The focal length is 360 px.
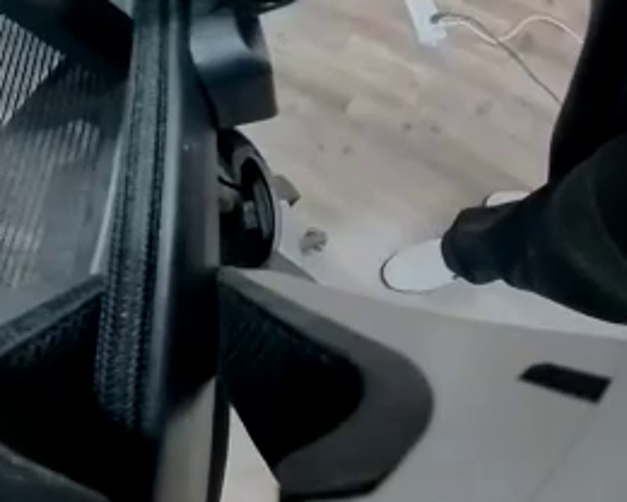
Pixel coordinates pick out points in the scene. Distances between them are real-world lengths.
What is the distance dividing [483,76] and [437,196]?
1.421ft

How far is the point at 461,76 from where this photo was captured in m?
1.144

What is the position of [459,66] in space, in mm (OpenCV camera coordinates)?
(517, -553, 1148)

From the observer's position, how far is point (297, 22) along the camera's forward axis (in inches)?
48.32

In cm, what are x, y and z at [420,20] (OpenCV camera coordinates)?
(43.6, -75.6, 117.1)

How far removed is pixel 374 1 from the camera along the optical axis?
3.950 feet

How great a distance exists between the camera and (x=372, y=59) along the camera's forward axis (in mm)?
1181

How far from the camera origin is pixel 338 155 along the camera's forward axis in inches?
45.41

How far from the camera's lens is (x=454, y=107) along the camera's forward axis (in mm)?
1137

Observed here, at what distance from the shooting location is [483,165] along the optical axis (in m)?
1.110

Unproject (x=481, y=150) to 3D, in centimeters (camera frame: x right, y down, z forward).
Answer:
(51.1, -26.2, 111.5)

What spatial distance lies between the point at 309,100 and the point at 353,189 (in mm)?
338

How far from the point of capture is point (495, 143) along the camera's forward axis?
1.114 metres

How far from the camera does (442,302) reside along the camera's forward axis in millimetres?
1084

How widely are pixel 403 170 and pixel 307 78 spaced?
0.448 meters
